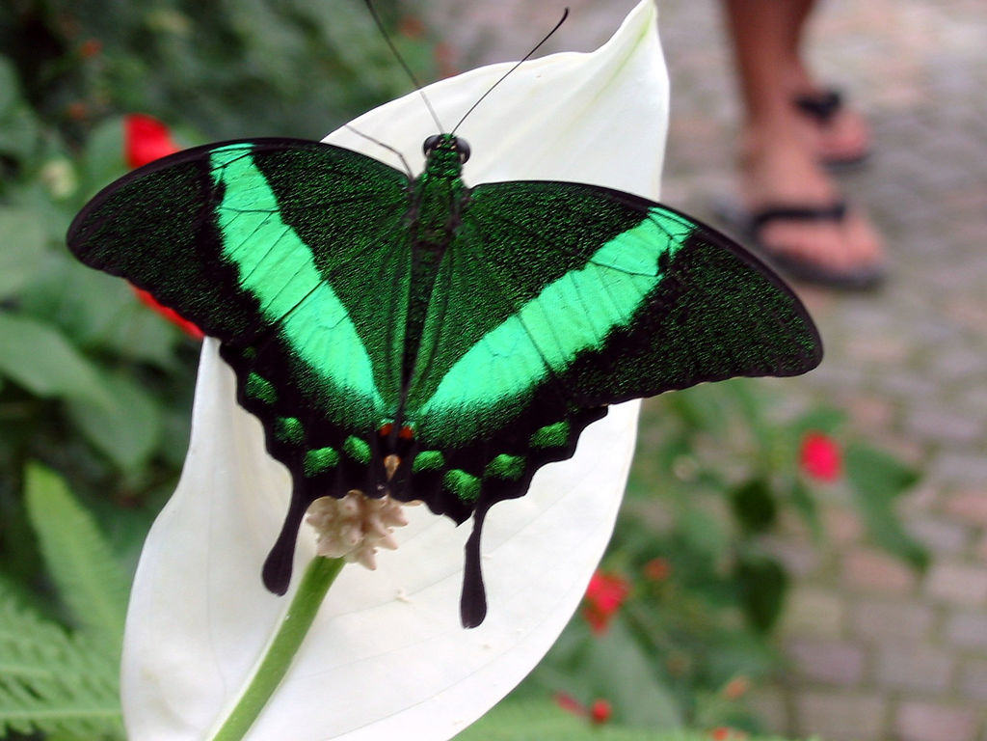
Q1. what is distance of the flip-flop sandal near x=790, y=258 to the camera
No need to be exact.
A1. 193 centimeters

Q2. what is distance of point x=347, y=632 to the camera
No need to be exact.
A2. 65 centimeters

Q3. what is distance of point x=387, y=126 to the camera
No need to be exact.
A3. 66 centimeters

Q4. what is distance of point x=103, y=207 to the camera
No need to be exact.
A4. 63 centimeters

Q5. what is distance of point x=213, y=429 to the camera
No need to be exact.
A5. 64 centimeters

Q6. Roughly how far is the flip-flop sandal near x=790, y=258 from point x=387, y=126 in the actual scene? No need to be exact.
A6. 132 centimeters

